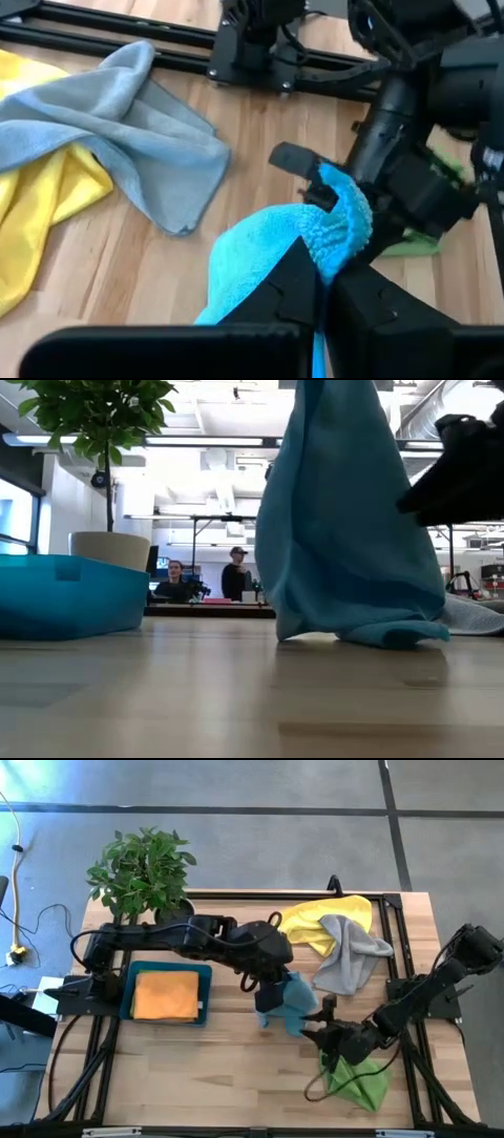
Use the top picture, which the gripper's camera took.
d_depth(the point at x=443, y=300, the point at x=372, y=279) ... 34 cm.
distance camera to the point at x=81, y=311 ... 39 cm.
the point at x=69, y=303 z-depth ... 39 cm.
